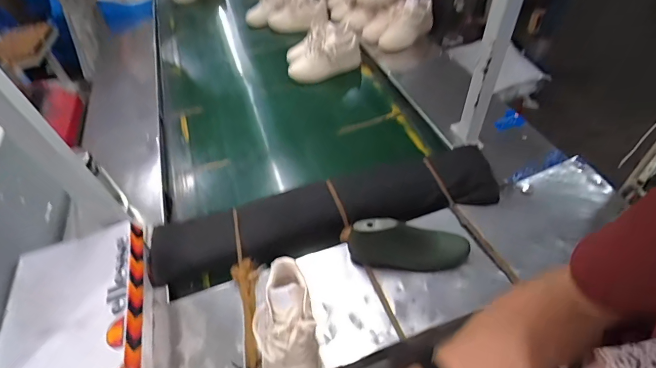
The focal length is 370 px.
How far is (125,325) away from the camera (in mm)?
623

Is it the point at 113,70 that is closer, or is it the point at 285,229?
the point at 285,229

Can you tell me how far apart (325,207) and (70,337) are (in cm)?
53.0

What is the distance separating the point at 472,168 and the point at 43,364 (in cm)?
91.6

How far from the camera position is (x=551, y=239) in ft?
2.511

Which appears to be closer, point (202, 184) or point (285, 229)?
point (285, 229)

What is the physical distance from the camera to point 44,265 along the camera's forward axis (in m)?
0.741

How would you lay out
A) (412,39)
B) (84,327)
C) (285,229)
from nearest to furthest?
1. (84,327)
2. (285,229)
3. (412,39)

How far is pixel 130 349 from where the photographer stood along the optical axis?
60.6 cm

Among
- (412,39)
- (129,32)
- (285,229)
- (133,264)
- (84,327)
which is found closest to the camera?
(84,327)

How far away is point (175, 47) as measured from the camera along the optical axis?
5.193ft

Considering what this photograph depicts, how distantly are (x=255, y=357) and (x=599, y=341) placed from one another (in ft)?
1.758

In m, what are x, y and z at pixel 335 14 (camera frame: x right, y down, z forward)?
(0.031, -0.674, 1.480)

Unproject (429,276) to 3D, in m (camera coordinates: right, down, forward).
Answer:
(0.208, 0.189, 0.757)

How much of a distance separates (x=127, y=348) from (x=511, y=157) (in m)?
0.927

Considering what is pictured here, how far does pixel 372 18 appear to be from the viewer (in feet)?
4.494

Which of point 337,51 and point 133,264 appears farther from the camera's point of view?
point 337,51

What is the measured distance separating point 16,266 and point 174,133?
0.576m

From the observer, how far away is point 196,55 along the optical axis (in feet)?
5.356

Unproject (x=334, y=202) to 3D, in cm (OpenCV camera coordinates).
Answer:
(1.5, 4.3, 86.4)

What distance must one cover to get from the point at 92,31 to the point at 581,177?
2168 millimetres

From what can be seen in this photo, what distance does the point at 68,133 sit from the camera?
1.334 metres

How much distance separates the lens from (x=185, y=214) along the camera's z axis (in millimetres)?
1022
